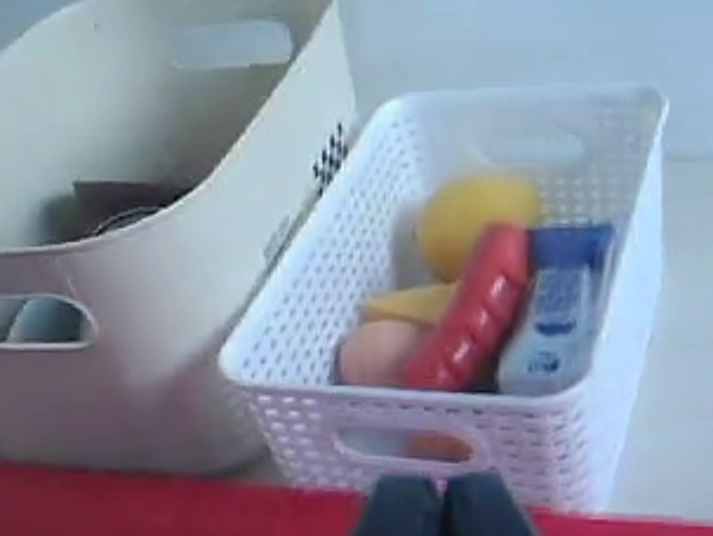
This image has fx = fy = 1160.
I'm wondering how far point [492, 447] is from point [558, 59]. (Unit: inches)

11.2 inches

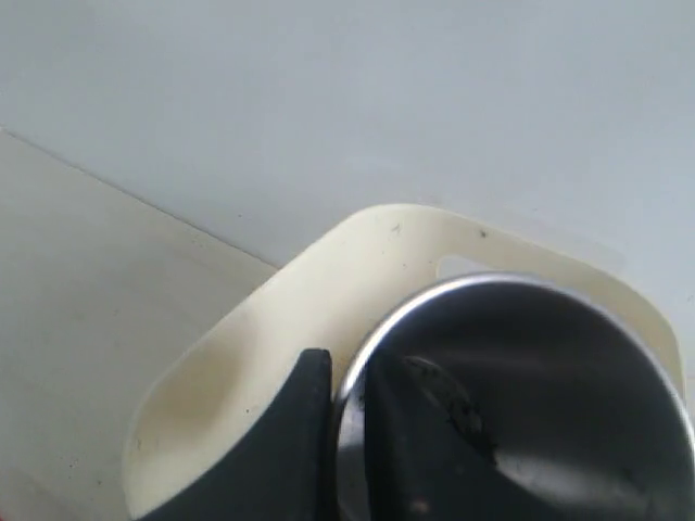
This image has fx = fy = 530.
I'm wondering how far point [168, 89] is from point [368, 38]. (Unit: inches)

7.8 inches

